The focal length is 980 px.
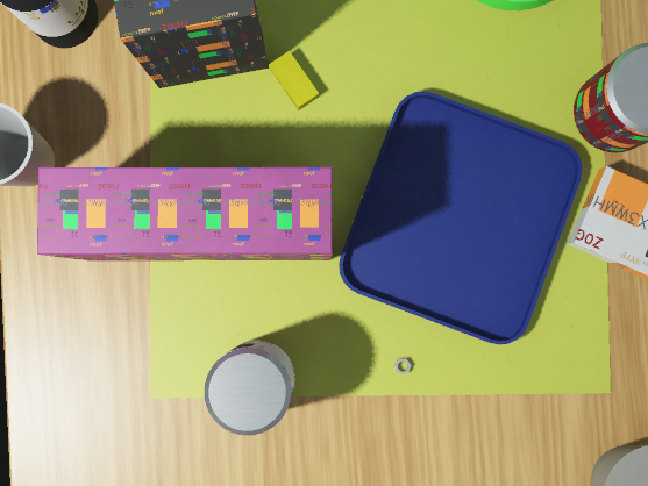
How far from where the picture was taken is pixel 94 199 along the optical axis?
70.9 centimetres

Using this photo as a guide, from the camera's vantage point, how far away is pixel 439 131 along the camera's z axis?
2.865 ft

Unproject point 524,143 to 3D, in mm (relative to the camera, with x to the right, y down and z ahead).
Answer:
(178, -89, 873)

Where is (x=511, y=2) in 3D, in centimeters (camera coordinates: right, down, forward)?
(16.4, -21.0, 85.5)

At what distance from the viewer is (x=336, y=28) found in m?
0.88

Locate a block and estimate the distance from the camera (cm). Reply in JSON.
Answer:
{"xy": [293, 80], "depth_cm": 86.1}

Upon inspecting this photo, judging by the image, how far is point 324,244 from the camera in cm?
70.9

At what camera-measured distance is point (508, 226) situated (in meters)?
0.87

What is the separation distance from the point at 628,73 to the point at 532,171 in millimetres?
136

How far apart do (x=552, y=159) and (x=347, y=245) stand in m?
0.20

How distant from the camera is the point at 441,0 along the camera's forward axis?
88.2 centimetres

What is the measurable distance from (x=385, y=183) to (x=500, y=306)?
149 mm

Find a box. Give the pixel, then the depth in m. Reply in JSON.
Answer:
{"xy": [185, 213], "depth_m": 0.709}

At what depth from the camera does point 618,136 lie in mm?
806

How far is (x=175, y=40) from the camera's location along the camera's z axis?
28.81 inches

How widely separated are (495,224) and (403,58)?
170 millimetres
